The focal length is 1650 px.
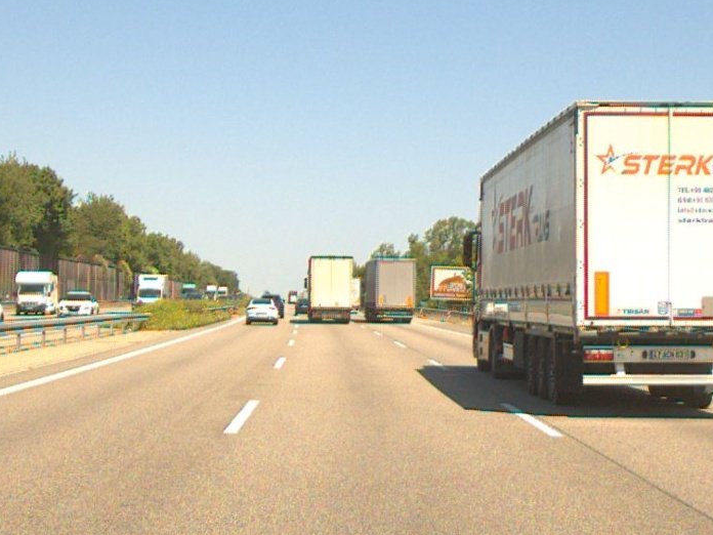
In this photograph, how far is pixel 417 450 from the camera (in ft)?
54.8

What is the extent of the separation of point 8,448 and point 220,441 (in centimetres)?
222

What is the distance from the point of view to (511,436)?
1872cm

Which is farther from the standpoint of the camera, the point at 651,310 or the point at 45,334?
the point at 45,334

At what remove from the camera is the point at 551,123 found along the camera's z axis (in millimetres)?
24685

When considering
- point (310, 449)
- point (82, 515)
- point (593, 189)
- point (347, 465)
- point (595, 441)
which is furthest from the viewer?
point (593, 189)

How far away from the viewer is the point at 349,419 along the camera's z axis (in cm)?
2117

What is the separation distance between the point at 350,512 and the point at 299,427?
24.8 feet

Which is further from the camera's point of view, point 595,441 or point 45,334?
point 45,334

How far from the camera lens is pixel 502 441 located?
17.9m

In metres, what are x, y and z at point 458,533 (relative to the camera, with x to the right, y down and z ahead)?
(0.67, 1.66, 10.81)

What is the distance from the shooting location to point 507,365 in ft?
104

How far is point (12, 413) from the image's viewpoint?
21.2 meters

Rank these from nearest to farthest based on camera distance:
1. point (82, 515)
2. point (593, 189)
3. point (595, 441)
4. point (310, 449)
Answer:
1. point (82, 515)
2. point (310, 449)
3. point (595, 441)
4. point (593, 189)

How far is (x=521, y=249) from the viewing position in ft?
94.0

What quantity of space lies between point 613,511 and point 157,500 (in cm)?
336

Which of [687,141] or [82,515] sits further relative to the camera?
[687,141]

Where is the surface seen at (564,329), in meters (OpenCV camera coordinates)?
(2.99, 0.85, 23.70)

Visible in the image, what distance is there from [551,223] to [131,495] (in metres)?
13.3

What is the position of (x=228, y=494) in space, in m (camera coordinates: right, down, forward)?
(-0.98, 1.65, 12.63)

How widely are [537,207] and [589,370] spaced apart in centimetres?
405

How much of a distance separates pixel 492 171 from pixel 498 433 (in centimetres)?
1546

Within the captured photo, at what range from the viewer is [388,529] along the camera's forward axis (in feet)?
36.1
